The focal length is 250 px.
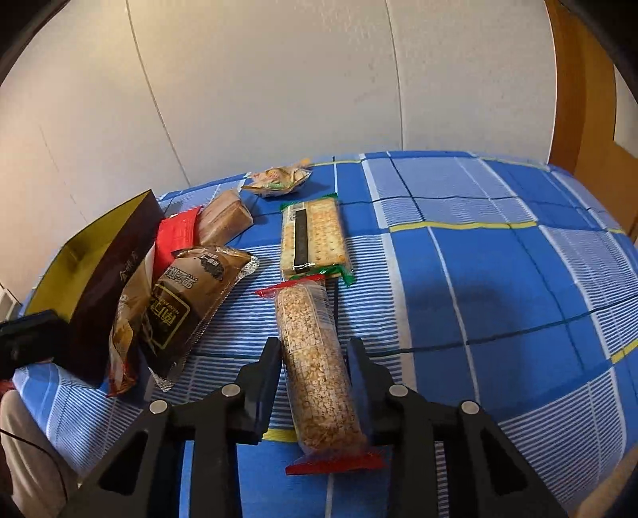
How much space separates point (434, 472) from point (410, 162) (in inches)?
12.73

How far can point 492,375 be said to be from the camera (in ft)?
0.335

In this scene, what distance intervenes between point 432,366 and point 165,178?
51.0 centimetres

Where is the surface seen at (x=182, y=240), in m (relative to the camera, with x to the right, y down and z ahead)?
(-0.130, -0.037, 0.214)

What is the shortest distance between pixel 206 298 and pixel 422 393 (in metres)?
0.148

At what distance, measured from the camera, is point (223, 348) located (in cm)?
15.0

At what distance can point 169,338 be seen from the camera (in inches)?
5.57

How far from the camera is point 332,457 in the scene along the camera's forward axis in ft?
0.252

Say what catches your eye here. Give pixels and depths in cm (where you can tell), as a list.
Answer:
- clear-wrapped rice-puff bar (314, 358)
- brown bread packet (187, 302): 15.2 cm
- cracker pack (313, 238): 17.8 cm
- small mixed-snack bag (278, 179): 24.9 cm
- brown wafer packet (223, 219): 22.2 cm

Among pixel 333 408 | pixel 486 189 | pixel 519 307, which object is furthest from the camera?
pixel 486 189

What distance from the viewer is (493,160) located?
0.258 m

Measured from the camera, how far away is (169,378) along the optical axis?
13.8cm

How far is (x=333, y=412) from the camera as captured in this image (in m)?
0.089

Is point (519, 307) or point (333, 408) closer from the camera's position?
point (333, 408)

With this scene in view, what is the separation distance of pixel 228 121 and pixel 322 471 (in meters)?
0.431

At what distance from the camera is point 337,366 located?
0.105 meters

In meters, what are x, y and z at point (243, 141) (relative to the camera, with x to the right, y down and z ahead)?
(-0.115, -0.225, 0.345)

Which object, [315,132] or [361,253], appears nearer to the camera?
[361,253]
